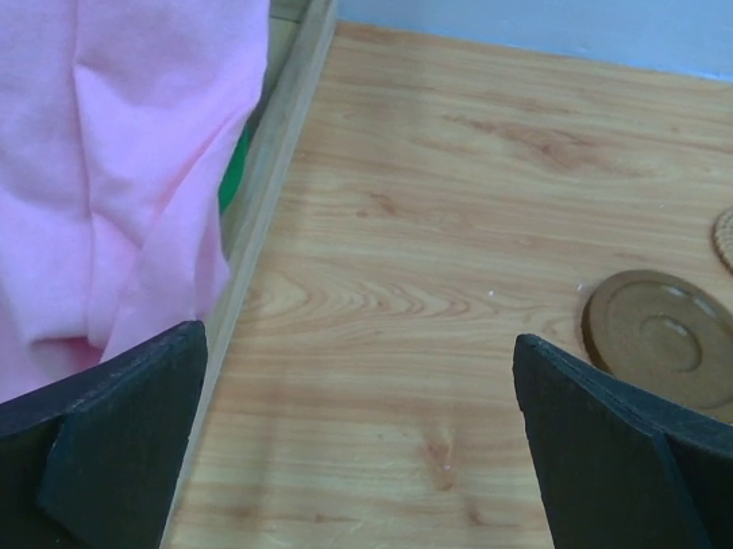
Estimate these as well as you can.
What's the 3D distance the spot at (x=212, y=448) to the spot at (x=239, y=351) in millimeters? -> around 55 mm
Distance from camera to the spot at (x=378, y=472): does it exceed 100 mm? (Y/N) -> Y
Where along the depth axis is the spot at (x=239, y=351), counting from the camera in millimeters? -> around 295 mm
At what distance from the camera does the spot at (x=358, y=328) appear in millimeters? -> around 315 mm
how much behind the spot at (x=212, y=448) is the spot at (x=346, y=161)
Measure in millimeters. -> around 138 mm
